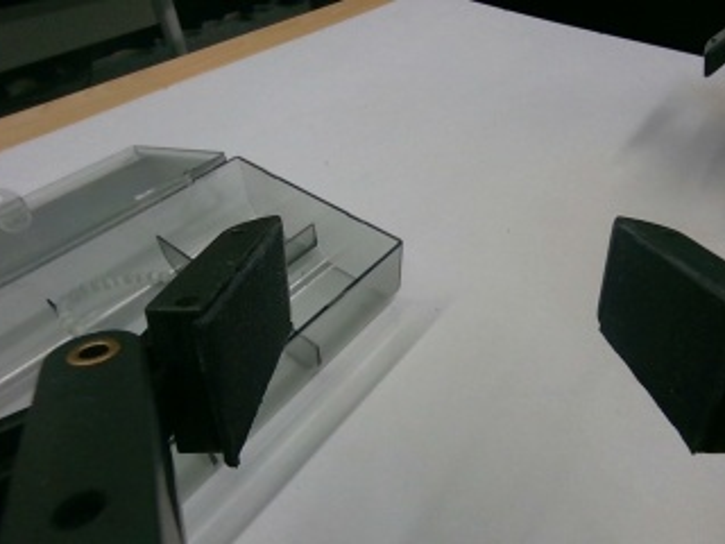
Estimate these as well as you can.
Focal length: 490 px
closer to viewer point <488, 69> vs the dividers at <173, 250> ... The dividers at <173, 250>.
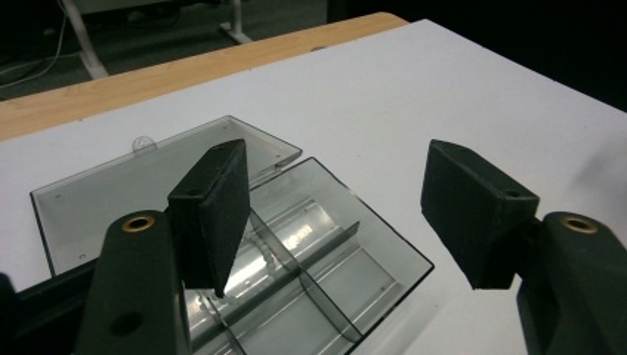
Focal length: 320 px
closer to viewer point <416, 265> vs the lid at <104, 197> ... Point <416, 265>.
